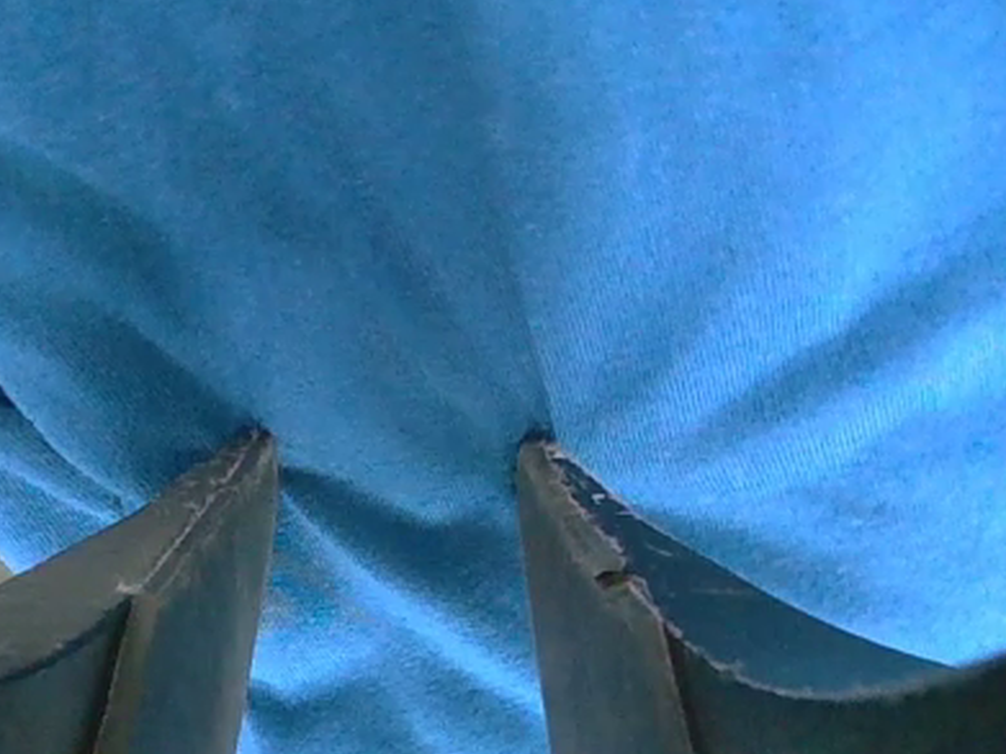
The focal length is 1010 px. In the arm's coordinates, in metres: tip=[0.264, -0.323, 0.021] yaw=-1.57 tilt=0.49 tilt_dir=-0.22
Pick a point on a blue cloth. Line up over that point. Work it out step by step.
Blue cloth: at (708, 96)
Going straight down, the gripper lands at: (387, 468)
Error right in the picture ~ 0.039 m
Error up in the picture ~ 0.056 m
Picture right, in the arm's axes = (cos(yaw), sin(yaw)) = (cos(-1.57), sin(-1.57)) = (0.001, -1.000)
Picture up, in the arm's axes = (-sin(yaw), cos(yaw)) = (1.000, 0.001)
Move = error right * picture right + error up * picture up = 0.039 * (0.001, -1.000) + 0.056 * (1.000, 0.001) = (0.056, -0.039) m
Target = tip + move = (0.264, -0.323) + (0.056, -0.039) = (0.320, -0.362) m
Distance to move = sqrt(0.056**2 + (-0.039)**2) = 0.068 m
Lined up to begin with (within 0.02 m)? 0.068 >= 0.02, so no
